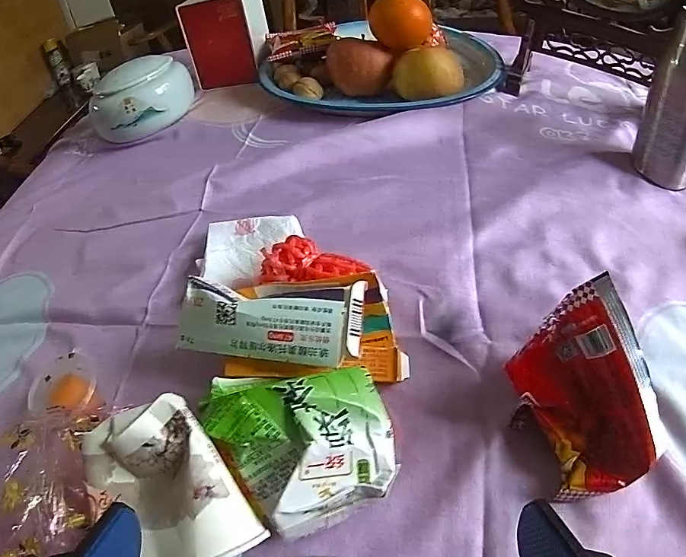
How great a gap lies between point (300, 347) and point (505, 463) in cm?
12.9

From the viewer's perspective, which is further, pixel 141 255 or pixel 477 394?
pixel 141 255

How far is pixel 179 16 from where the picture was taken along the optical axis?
548mm

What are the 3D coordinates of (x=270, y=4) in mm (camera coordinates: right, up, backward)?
(-249, 1024, -1499)

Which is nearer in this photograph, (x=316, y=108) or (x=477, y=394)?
(x=477, y=394)

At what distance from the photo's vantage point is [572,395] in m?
0.222

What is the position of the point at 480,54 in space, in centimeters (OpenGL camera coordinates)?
(18.7, 32.0, -58.3)

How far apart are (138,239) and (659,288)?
1.453ft

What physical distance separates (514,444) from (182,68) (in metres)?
0.563

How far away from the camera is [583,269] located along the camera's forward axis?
32.6 cm

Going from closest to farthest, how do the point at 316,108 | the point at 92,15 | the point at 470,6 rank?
1. the point at 316,108
2. the point at 92,15
3. the point at 470,6

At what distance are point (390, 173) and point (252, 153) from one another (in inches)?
5.99

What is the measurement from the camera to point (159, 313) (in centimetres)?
33.4

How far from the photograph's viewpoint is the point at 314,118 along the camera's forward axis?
51.6 centimetres

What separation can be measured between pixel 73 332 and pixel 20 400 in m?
0.070

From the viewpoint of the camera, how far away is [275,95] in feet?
1.735

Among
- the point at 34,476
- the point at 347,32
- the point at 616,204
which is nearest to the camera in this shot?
the point at 34,476

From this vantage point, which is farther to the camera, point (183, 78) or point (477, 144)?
point (183, 78)

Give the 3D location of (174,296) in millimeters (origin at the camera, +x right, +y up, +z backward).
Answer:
(-128, -10, -343)

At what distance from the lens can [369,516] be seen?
22.1 centimetres

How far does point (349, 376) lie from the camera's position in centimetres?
22.7

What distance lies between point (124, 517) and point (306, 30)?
622 millimetres

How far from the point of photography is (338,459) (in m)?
0.200
